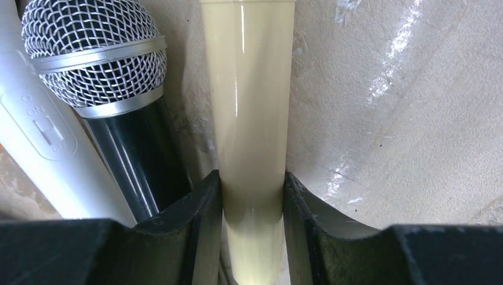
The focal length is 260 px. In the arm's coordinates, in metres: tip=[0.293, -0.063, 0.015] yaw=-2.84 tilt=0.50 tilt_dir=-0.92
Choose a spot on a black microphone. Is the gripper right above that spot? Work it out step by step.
Black microphone: at (95, 43)
Going straight down, the gripper lands at: (253, 191)
Gap right in the picture ≈ -0.045 m
Gap up in the picture ≈ 0.079 m
Picture right, in the arm's axes = (cos(yaw), sin(yaw)) = (cos(-2.84), sin(-2.84)) = (-0.955, -0.297)
Picture up, in the arm's axes = (-sin(yaw), cos(yaw)) = (0.297, -0.955)
Move = gap right × picture right + gap up × picture up = -0.045 × (-0.955, -0.297) + 0.079 × (0.297, -0.955) = (0.066, -0.062) m
New position = tip + move = (0.293, -0.063) + (0.066, -0.062) = (0.359, -0.125) m
Length of the move = √(0.066² + (-0.062)²) = 0.091 m
Lined up (within 0.02 m)? 0.091 ≥ 0.02, so no
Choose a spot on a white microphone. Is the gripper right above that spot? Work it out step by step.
White microphone: at (44, 139)
Going straight down, the gripper lands at: (253, 191)
Gap right in the picture ≈ -0.098 m
Gap up in the picture ≈ 0.036 m
Picture right, in the arm's axes = (cos(yaw), sin(yaw)) = (cos(-2.84), sin(-2.84)) = (-0.955, -0.297)
Picture up, in the arm's axes = (-sin(yaw), cos(yaw)) = (0.297, -0.955)
Move = gap right × picture right + gap up × picture up = -0.098 × (-0.955, -0.297) + 0.036 × (0.297, -0.955) = (0.104, -0.005) m
New position = tip + move = (0.293, -0.063) + (0.104, -0.005) = (0.397, -0.068) m
Length of the move = √(0.104² + (-0.005)²) = 0.104 m
Lined up (within 0.02 m)? 0.104 ≥ 0.02, so no
